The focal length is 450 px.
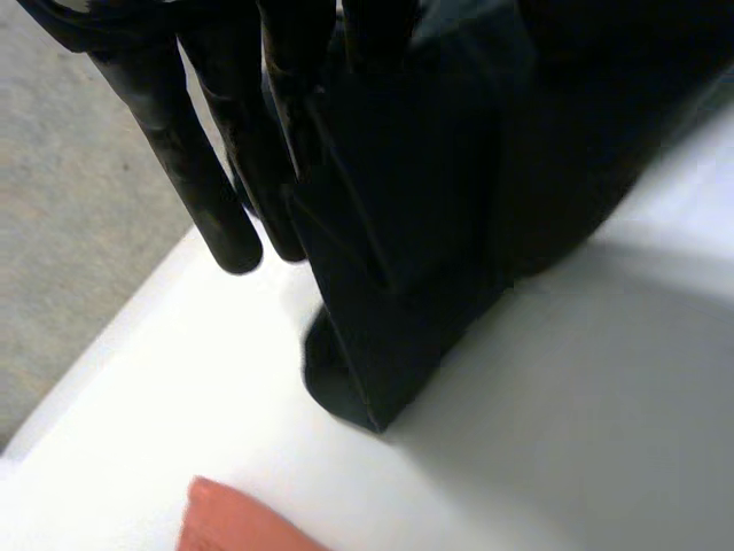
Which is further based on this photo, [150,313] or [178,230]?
[178,230]

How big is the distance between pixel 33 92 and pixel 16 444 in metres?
0.377

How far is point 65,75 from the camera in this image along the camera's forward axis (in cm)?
47.9

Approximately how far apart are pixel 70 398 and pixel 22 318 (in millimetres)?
149

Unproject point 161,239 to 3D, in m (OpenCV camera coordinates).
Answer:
(-0.259, -0.050, 0.560)

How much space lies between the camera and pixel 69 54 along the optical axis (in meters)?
0.476

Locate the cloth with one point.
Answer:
(424, 230)

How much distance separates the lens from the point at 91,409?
0.365 metres

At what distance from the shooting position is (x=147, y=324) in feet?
1.349

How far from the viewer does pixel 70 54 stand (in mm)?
477

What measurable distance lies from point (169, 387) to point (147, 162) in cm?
35.4

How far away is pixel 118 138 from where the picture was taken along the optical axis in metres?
0.515

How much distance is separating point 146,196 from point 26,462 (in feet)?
0.989

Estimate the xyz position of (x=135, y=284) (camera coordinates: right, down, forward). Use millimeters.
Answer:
(-290, 6, 560)

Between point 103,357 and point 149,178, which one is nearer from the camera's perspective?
point 103,357

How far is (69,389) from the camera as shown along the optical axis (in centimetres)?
46.9

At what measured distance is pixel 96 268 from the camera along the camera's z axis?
1.759ft
